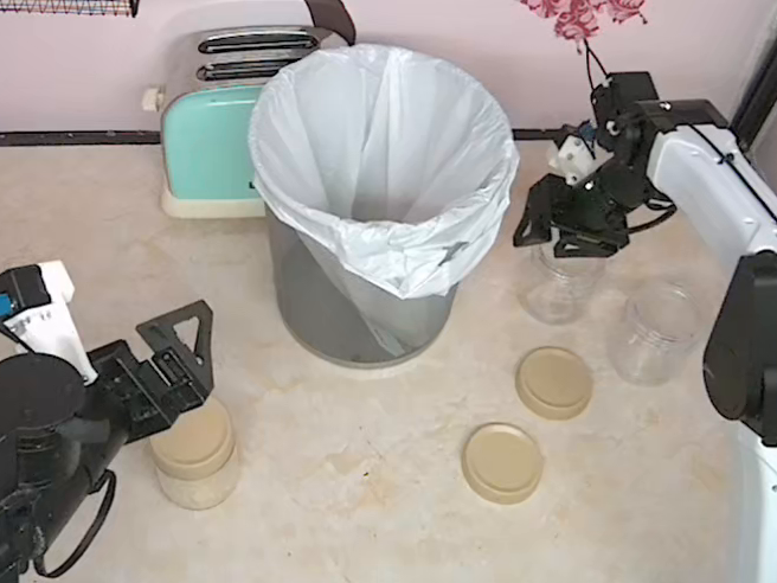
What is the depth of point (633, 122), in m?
0.779
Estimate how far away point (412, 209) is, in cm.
98.9
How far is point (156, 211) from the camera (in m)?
1.134
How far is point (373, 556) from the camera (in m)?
0.868
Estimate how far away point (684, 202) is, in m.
0.732
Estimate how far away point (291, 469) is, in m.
0.923
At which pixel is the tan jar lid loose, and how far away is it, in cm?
(553, 382), 98.3 cm
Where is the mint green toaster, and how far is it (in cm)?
(205, 98), 102.2 cm
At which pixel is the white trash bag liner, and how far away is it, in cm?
(404, 165), 98.9 cm
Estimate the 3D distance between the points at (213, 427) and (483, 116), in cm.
41.5
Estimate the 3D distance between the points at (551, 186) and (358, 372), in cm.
30.5
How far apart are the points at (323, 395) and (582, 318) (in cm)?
33.0
